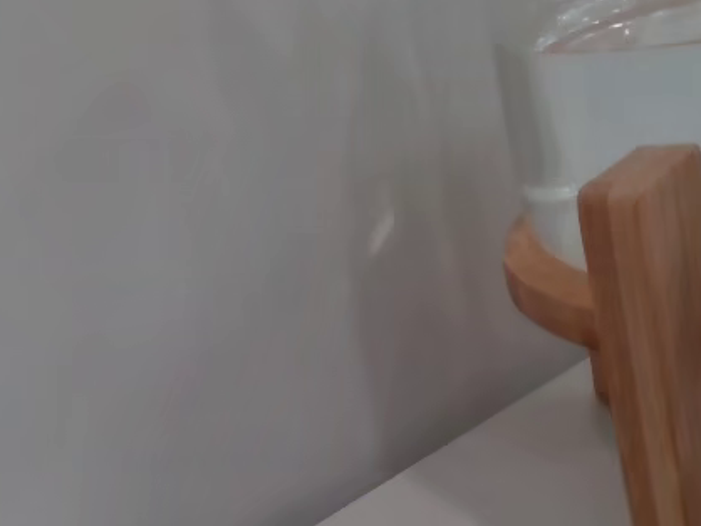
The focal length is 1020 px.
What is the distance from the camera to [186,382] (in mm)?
340

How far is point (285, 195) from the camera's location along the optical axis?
1.152 ft

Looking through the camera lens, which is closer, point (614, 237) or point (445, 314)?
point (614, 237)

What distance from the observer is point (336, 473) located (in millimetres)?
383

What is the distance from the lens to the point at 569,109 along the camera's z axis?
0.800 ft

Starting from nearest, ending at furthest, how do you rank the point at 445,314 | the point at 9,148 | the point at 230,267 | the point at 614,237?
the point at 614,237 → the point at 9,148 → the point at 230,267 → the point at 445,314

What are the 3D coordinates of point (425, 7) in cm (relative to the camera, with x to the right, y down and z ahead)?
(2.7, -9.4, 37.3)

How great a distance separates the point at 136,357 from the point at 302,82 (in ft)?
0.35

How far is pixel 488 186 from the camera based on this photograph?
407 mm

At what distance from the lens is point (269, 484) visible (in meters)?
0.37

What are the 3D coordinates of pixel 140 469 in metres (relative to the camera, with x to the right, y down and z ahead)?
(-0.068, 0.067, 0.336)

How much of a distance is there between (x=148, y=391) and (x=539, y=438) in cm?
15.0

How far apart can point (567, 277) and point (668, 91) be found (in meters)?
0.06

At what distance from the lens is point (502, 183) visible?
0.41m

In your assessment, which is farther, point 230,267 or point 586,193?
point 230,267

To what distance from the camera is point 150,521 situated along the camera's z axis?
340mm

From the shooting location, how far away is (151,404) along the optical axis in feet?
1.10

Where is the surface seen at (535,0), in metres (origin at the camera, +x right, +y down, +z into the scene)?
(0.074, -0.105, 0.404)

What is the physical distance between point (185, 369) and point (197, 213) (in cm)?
5.2

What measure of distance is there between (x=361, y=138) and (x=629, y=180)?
0.17 metres

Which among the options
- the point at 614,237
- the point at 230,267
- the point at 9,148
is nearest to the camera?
the point at 614,237
